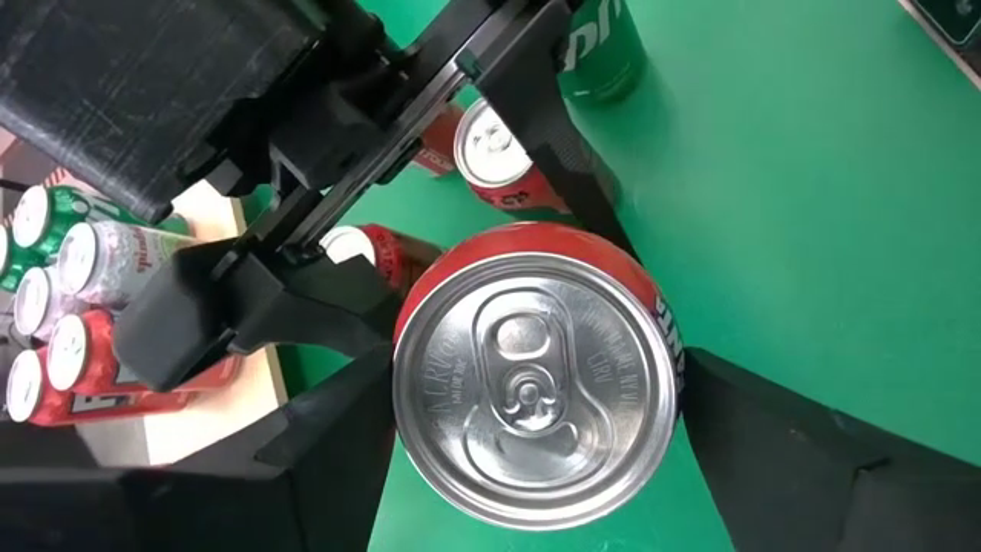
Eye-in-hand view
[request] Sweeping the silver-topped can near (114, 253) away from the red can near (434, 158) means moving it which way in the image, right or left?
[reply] Left.
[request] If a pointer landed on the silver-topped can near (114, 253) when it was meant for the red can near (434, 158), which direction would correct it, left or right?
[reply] Right.
